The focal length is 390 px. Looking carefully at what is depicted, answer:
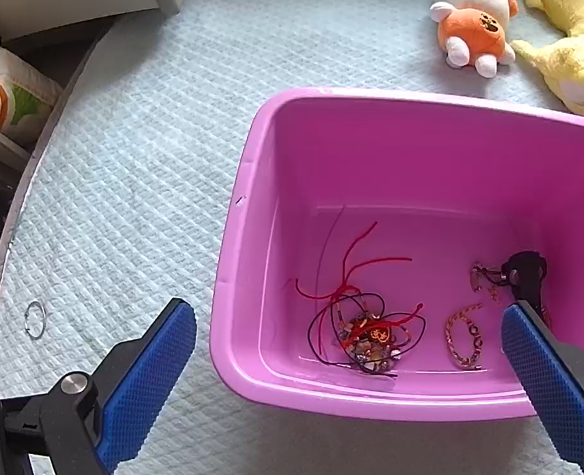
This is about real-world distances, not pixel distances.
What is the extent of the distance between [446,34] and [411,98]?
28.5 centimetres

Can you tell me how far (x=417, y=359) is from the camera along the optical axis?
1.340 feet

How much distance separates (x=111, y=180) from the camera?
1.774ft

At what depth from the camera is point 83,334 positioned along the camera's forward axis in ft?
1.54

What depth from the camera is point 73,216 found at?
1.730ft

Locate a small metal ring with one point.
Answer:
(35, 316)

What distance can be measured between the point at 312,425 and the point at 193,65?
1.855 feet

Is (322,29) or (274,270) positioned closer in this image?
(274,270)

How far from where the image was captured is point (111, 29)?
656 mm

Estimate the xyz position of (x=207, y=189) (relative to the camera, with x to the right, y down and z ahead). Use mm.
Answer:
(-114, -61, 513)

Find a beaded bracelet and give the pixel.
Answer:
[464,336]

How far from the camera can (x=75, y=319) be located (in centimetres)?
47.9

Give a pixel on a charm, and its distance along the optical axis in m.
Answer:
(362,329), 0.416 m

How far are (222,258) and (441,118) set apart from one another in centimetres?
21.9

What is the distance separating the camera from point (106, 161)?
552 mm

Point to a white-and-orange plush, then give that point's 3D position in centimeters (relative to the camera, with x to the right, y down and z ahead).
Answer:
(471,23), at (25.4, -30.9, 46.3)

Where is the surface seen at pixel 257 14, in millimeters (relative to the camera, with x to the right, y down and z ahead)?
(-74, -400, 629)

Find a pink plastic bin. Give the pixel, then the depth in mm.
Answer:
(433,99), 302 mm

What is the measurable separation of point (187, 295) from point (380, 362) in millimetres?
240

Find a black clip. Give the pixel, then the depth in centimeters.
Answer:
(525, 272), 38.1 centimeters

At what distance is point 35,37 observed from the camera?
0.75 meters

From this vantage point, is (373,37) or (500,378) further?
(373,37)

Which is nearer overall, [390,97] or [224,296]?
[224,296]
